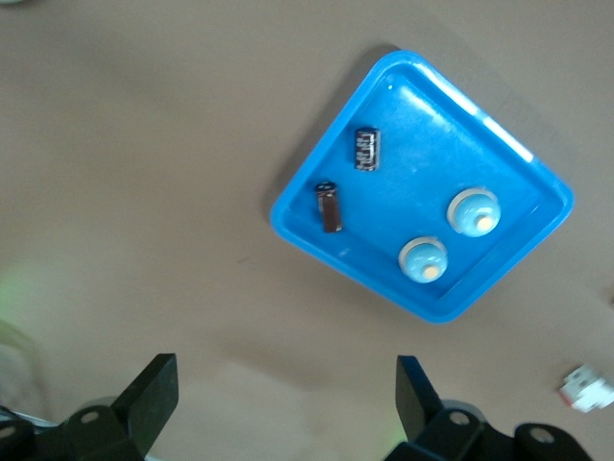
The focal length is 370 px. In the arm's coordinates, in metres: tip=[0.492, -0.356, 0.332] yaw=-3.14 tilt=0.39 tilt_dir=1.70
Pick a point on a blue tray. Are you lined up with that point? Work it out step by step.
Blue tray: pixel (444, 148)
Spot straight below the gripper: (286, 160)
Gap right in the picture ≈ 0.199 m
Gap up in the picture ≈ 0.010 m
Picture right, in the arm's axes = (cos(yaw), sin(yaw)) = (cos(-3.14), sin(-3.14)) = (-1.000, -0.002)
Picture up, in the arm's axes = (-sin(yaw), cos(yaw)) = (0.002, -1.000)
Move = gap right × picture right + gap up × picture up = 0.199 × (-1.000, -0.002) + 0.010 × (0.002, -1.000) = (-0.199, -0.010) m
Goal = tip + move = (0.492, -0.356) + (-0.199, -0.010) = (0.293, -0.366) m
Length of the move = √((-0.199)² + (-0.010)²) = 0.199 m
Lined up (within 0.02 m)? 0.199 ≥ 0.02, so no
